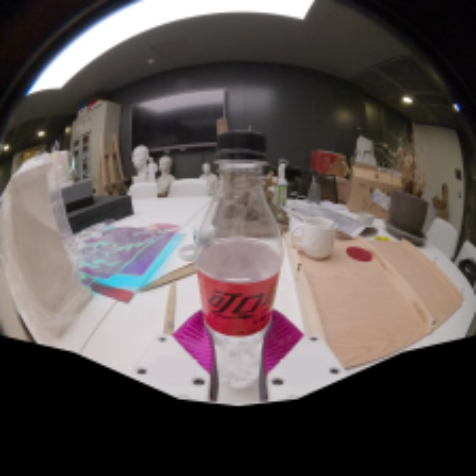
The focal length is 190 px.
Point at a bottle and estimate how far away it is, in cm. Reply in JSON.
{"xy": [239, 258], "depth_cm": 8.1}
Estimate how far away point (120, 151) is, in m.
2.332
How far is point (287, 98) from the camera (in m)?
2.005
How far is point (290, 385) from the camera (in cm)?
5.6
